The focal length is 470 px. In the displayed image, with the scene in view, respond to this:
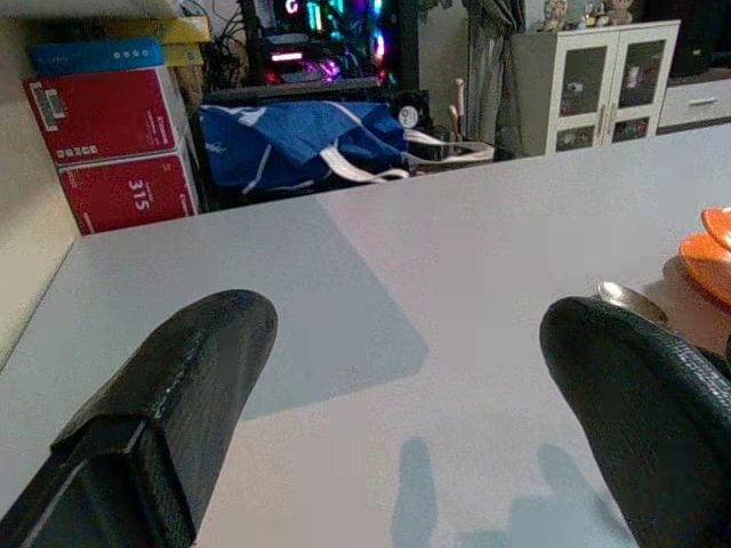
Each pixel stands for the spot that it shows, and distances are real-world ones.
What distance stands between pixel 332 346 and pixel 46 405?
207mm

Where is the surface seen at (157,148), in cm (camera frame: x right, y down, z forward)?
(-28.2, -16.5, 61.4)

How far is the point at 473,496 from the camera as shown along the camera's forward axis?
0.244 m

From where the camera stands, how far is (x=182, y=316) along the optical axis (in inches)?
3.11

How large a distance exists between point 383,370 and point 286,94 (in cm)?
77.0

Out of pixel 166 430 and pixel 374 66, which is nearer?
pixel 166 430

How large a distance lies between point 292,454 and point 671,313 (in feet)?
1.019

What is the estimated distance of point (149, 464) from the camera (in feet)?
0.192

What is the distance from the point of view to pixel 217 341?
0.076 metres

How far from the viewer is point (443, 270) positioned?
0.462 meters

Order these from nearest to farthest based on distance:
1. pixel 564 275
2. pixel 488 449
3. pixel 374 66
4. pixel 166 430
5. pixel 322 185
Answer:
1. pixel 166 430
2. pixel 488 449
3. pixel 564 275
4. pixel 322 185
5. pixel 374 66

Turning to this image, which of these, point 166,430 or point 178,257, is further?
point 178,257

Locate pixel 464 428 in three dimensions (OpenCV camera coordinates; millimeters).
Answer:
(57, 95, 284)

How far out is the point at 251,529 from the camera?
0.235m

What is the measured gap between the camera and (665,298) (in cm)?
39.0

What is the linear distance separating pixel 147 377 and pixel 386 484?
0.218 meters

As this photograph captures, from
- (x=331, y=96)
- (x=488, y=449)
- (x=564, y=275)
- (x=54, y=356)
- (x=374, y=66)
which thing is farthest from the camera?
(x=374, y=66)

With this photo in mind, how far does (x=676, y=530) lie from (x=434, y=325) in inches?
12.32

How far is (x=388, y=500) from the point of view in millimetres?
245

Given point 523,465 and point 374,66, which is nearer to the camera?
point 523,465

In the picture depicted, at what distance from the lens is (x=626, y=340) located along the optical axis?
0.077 meters

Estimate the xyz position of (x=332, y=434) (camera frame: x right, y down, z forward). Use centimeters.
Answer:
(-2.3, 9.9, 28.7)
